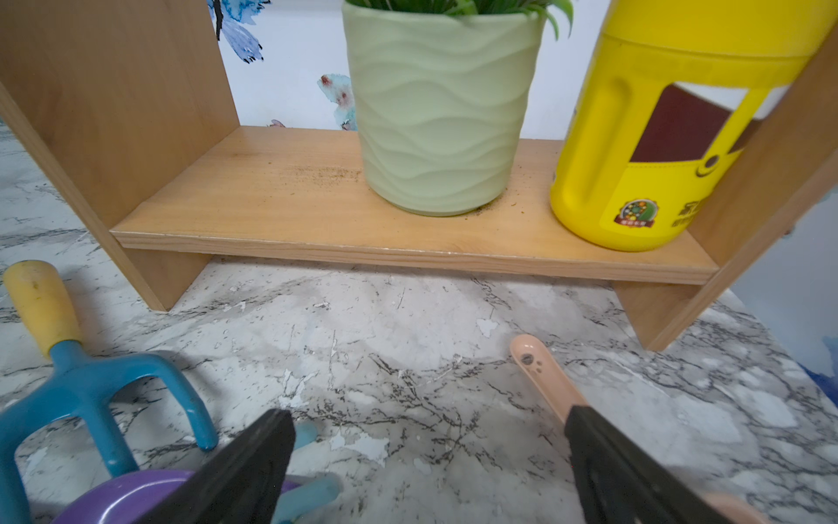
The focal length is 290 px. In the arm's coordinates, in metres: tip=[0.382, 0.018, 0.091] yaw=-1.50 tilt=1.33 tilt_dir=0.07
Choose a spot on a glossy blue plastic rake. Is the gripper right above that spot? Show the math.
Glossy blue plastic rake: at (83, 384)
Where the gripper would land: (426, 498)
Gap right in the picture: about -0.177 m
Gap up in the picture: about 0.035 m
Picture right, in the arm's axes = (cos(yaw), sin(yaw)) = (cos(-1.50), sin(-1.50)) = (0.071, -0.997)
Picture up, in the arm's axes = (-sin(yaw), cos(yaw)) = (0.997, 0.071)
Move = gap right * picture right + gap up * picture up = -0.177 * (0.071, -0.997) + 0.035 * (0.997, 0.071) = (0.022, 0.179) m
Goal = tip + move = (0.382, 0.018) + (0.022, 0.179) = (0.404, 0.197) m
Distance to move = sqrt(0.022^2 + 0.179^2) = 0.180 m
Lined up (within 0.02 m)? 0.180 >= 0.02, so no
